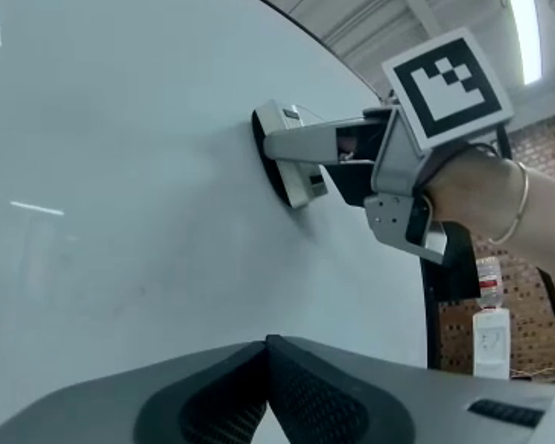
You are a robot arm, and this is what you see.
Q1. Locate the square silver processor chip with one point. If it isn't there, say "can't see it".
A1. can't see it

